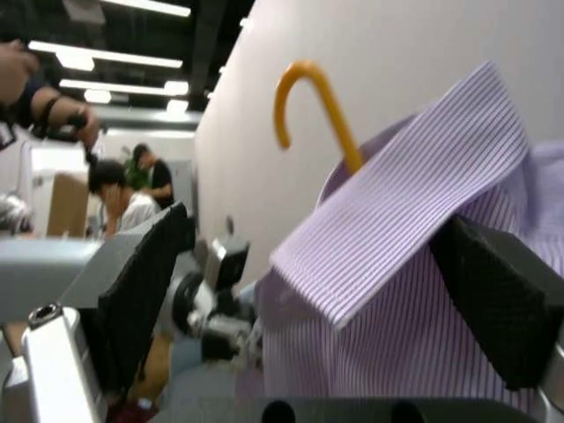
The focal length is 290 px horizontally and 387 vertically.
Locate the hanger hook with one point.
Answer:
(332, 107)

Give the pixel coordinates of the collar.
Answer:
(423, 219)

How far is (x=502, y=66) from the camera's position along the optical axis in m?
0.625
